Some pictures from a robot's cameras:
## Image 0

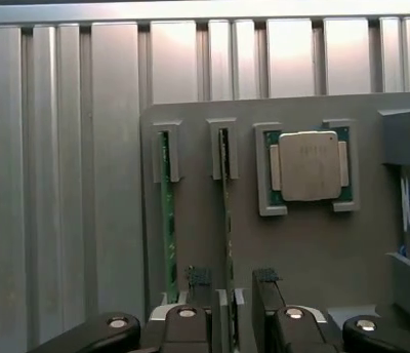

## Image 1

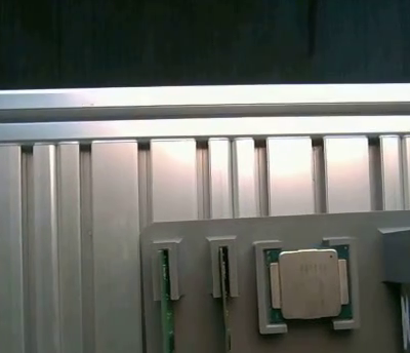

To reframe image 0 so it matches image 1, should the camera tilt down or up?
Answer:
up
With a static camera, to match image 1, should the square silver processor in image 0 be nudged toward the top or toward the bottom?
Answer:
toward the bottom
